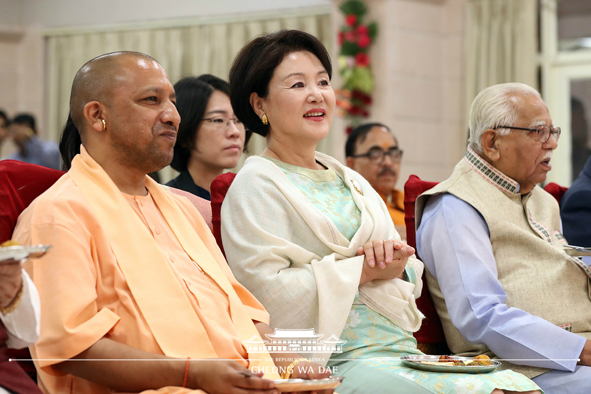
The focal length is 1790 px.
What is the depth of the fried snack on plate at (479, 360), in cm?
346.2
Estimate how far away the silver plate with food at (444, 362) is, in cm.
344.0
